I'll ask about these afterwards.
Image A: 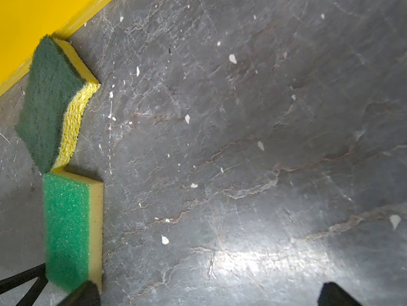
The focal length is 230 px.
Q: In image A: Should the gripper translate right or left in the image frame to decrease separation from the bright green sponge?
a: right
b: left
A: b
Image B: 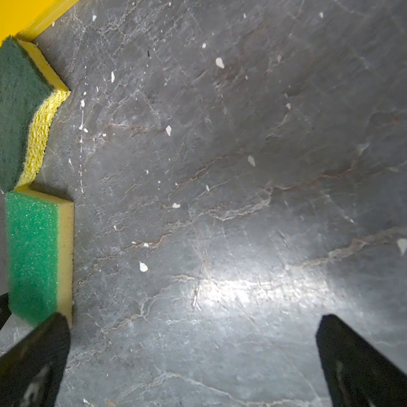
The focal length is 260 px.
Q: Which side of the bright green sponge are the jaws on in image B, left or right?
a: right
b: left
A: a
